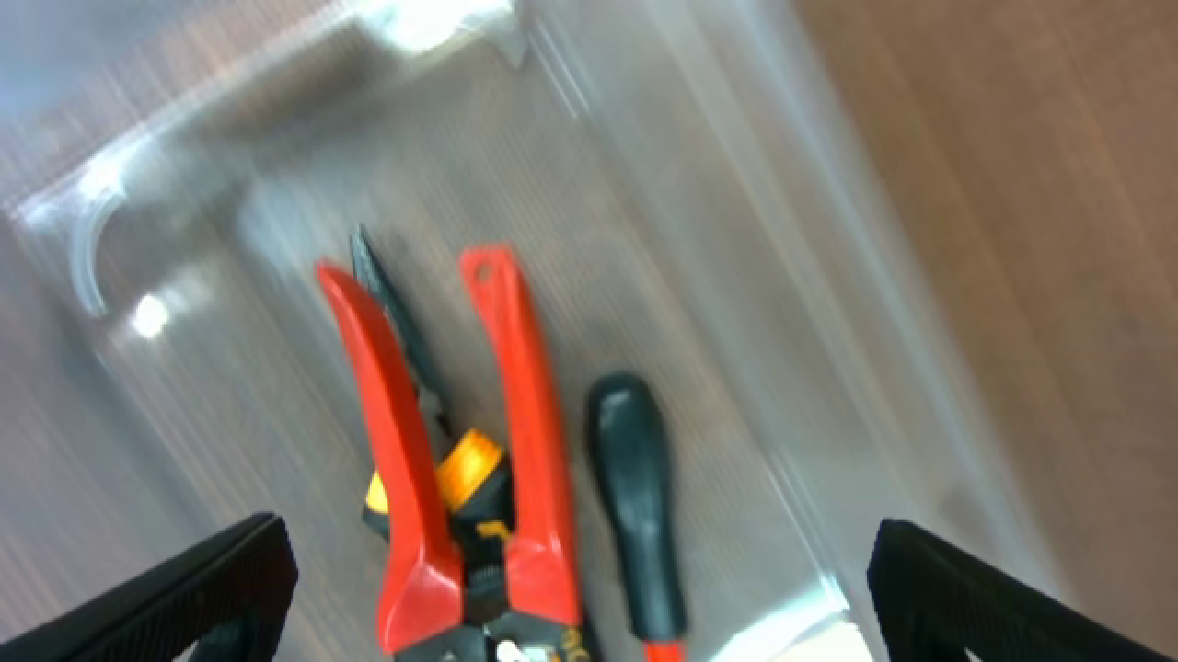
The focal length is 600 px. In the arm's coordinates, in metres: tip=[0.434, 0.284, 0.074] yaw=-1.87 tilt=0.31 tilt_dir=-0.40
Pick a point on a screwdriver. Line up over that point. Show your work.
Screwdriver: pixel (623, 416)
Going straight down, the gripper lands at: (575, 417)
Error right in the image ≈ 0.013 m
Error up in the image ≈ 0.003 m
Image right, in the arm's axes = (cos(yaw), sin(yaw)) = (cos(-1.87), sin(-1.87)) = (-0.295, -0.956)
Image up, in the arm's axes = (-sin(yaw), cos(yaw)) = (0.956, -0.295)
Move = error right × image right + error up × image up = 0.013 × (-0.295, -0.956) + 0.003 × (0.956, -0.295) = (-0.001, -0.013) m
Target = tip + move = (0.434, 0.284) + (-0.001, -0.013) = (0.433, 0.271) m
Length of the move = √((-0.001)² + (-0.013)²) = 0.013 m
Lined up before the move (within 0.02 m)? 0.013 < 0.02, so yes
